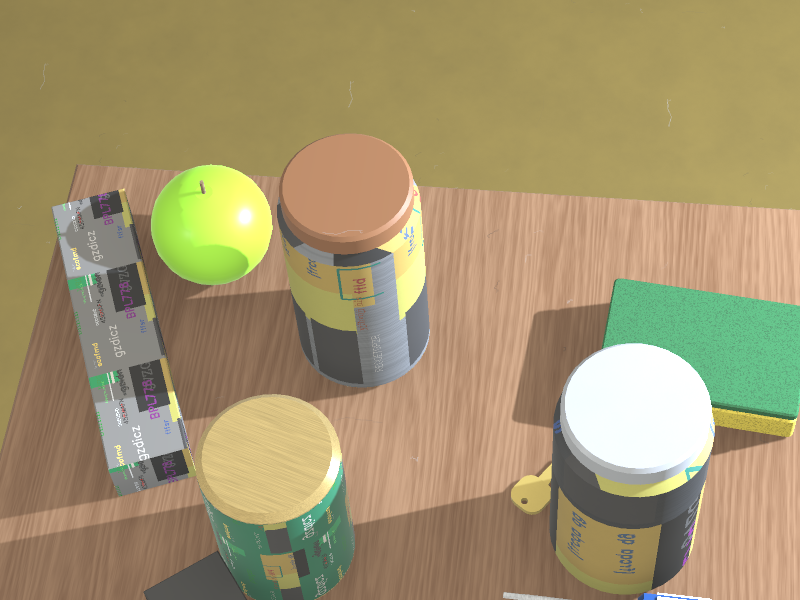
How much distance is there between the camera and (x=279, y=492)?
90.2 cm

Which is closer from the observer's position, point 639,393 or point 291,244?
point 639,393

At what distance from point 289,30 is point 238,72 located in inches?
3.47

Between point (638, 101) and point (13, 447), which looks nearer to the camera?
point (13, 447)

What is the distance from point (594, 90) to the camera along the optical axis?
2161 mm

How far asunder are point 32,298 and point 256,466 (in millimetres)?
1184

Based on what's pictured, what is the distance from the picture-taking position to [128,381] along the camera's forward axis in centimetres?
102.9

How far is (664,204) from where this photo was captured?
111.9 cm

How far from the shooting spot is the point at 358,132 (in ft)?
7.038

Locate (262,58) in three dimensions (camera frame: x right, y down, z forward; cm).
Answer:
(-16.8, -29.5, 221.5)

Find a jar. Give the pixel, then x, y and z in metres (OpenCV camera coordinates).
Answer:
(629, 467), at (0.109, 0.080, 0.863)

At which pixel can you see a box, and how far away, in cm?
[122,344], 104.3 cm

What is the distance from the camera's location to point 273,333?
108.2 centimetres

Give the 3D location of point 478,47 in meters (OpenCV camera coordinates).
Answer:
(0.095, -0.307, 2.207)

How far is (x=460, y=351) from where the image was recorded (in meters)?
1.069

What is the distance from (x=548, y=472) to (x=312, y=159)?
0.731 feet

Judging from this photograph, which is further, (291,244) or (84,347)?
(84,347)

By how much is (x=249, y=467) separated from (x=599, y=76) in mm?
1348

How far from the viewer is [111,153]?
84.54 inches
